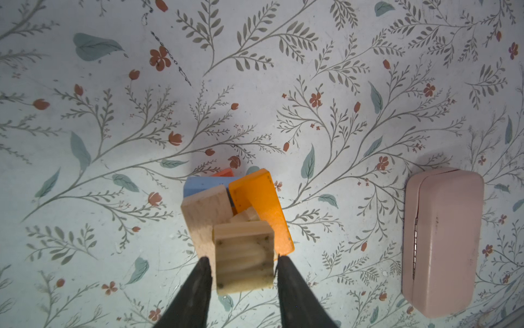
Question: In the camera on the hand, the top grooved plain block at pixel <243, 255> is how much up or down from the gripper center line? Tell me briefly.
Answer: That's 1.0 centimeters up, gripper frame.

